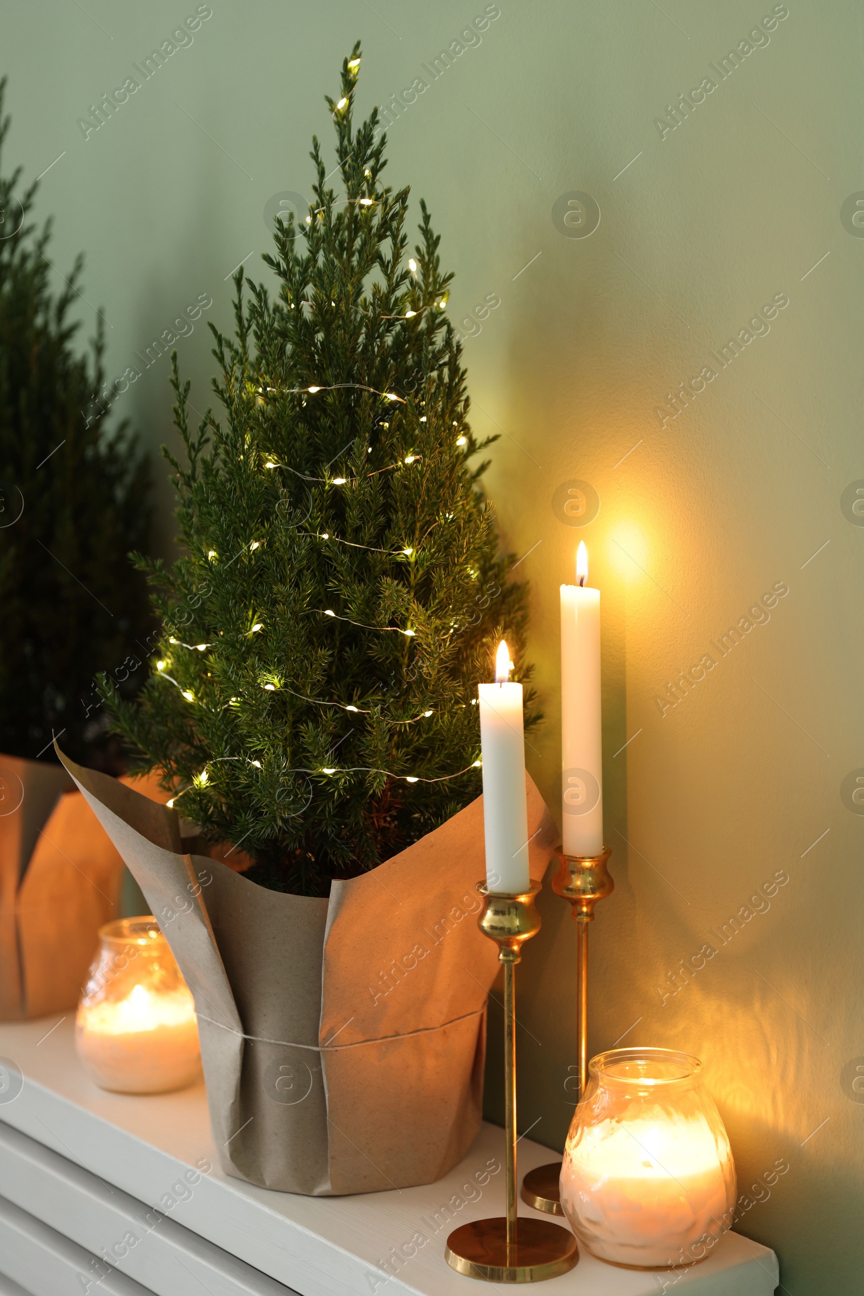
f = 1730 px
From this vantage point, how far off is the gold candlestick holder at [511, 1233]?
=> 817 mm
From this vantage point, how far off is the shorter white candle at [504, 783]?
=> 788 mm
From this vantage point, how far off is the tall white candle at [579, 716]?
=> 857 mm
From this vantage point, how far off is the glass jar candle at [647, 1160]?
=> 800 mm
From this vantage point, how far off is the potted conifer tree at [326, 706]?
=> 878 mm
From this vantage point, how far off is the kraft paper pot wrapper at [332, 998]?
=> 857 mm
